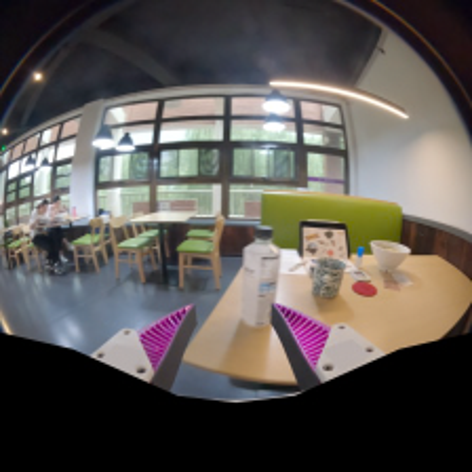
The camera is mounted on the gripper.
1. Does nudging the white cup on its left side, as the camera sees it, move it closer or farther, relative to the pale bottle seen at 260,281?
farther
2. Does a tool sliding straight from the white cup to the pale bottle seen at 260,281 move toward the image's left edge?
yes
